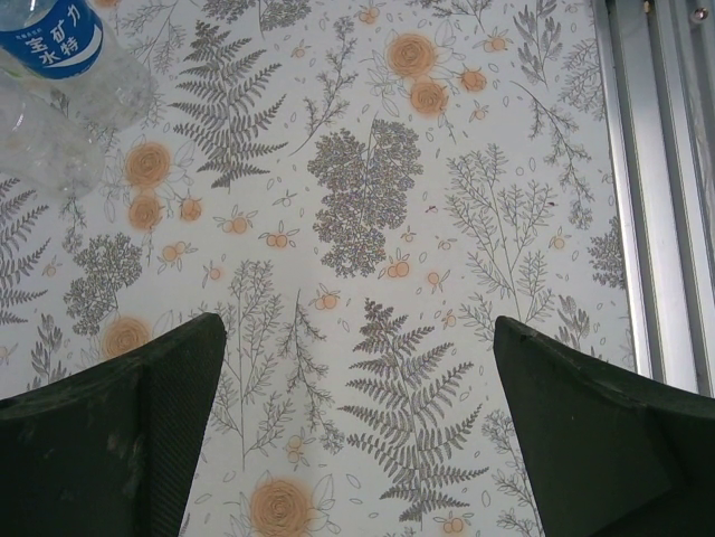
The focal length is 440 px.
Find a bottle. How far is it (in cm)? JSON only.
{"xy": [58, 38], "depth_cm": 27.4}
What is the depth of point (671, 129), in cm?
33.2
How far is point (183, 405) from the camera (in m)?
0.117
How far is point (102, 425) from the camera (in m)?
0.081
